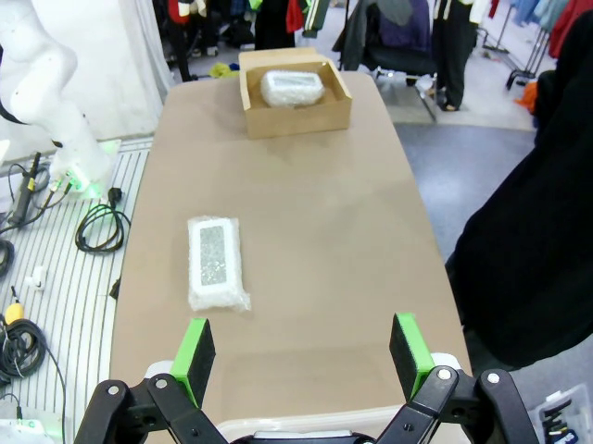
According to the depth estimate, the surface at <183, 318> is 53 centimeters from the camera.
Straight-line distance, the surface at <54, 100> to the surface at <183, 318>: 61 centimeters.
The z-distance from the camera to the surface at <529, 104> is 254 centimeters.
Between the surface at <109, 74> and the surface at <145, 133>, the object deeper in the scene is the surface at <145, 133>.
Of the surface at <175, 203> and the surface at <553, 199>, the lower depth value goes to the surface at <553, 199>.
